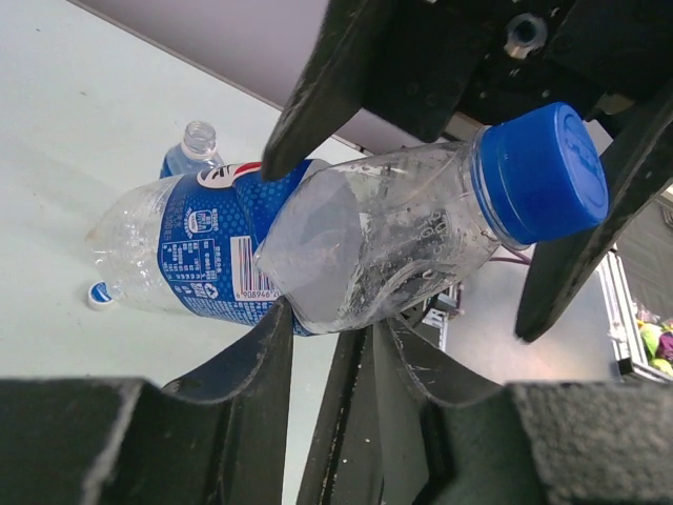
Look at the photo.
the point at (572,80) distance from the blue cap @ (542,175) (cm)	9.1
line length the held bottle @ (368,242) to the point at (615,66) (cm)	11.2
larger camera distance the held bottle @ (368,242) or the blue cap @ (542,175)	held bottle
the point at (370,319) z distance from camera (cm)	12.3
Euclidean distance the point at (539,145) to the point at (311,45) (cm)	71.6
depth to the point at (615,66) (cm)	14.2
